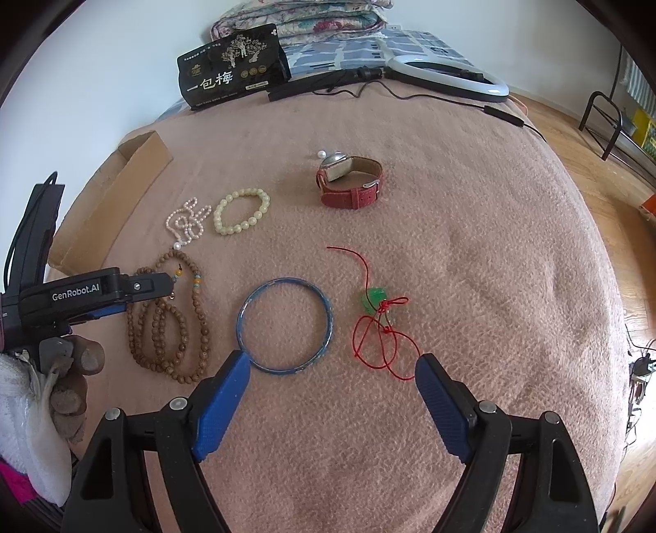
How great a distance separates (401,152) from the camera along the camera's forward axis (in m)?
0.235

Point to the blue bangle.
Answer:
(284,325)

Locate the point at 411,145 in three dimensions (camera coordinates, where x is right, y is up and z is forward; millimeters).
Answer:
(91, 154, 239)

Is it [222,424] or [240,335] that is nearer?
[222,424]

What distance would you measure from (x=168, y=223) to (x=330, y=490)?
30.5 cm

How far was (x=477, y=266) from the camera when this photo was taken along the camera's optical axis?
17.0cm

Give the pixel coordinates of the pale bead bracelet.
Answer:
(242, 211)

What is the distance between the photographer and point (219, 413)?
0.076 meters

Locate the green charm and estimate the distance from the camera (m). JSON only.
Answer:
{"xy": [375, 301], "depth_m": 0.171}

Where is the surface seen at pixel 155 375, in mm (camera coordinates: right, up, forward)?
(-152, -78, 170)

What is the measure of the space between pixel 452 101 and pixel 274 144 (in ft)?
0.945

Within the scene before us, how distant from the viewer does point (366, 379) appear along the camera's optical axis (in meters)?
0.151

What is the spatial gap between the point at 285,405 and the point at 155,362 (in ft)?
0.412

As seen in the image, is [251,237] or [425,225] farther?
[251,237]

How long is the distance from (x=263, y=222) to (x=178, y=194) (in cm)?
15.9

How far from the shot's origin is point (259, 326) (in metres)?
0.177

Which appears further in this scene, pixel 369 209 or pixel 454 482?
pixel 369 209

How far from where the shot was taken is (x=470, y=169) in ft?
0.697

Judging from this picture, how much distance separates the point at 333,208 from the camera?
0.211m

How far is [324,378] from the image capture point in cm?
15.5
